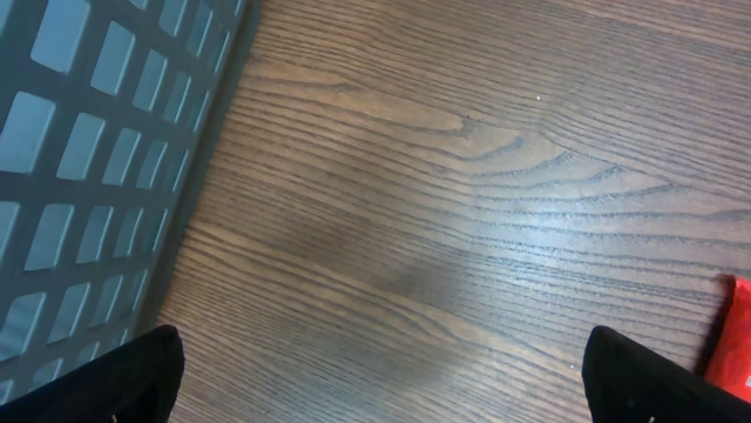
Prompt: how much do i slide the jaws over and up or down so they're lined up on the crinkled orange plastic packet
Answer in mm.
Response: right by 195 and down by 98

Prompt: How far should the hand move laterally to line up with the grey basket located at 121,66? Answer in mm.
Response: left by 99

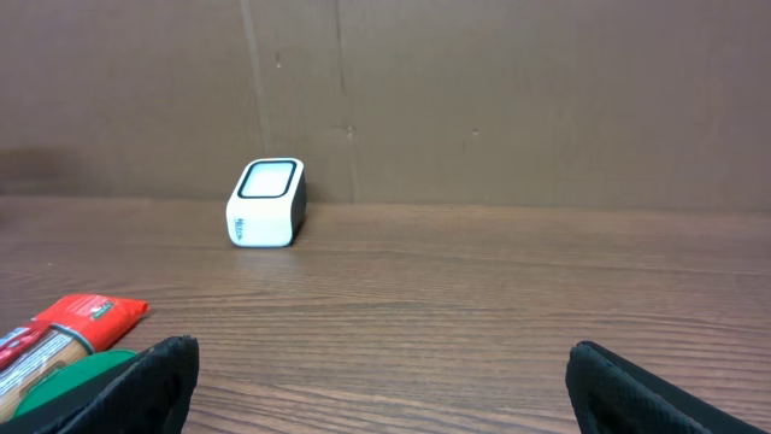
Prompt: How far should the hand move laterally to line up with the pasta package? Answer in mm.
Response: left by 271

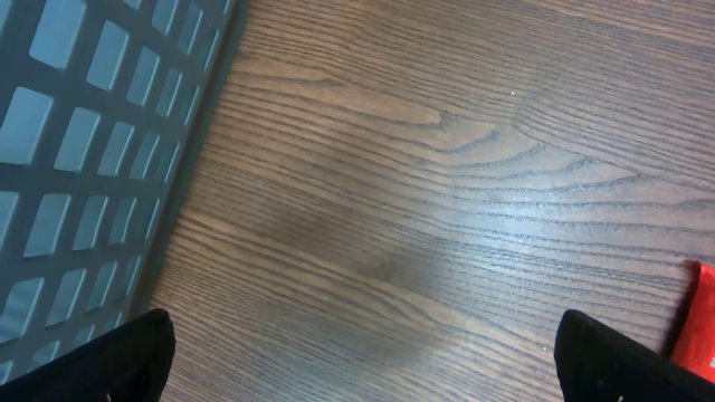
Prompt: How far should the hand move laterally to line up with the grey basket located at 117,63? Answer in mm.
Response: left by 99

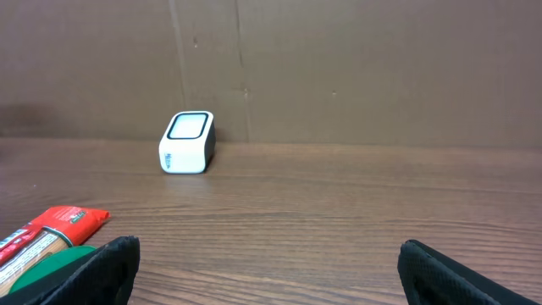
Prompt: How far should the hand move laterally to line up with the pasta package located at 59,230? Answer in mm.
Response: left by 268

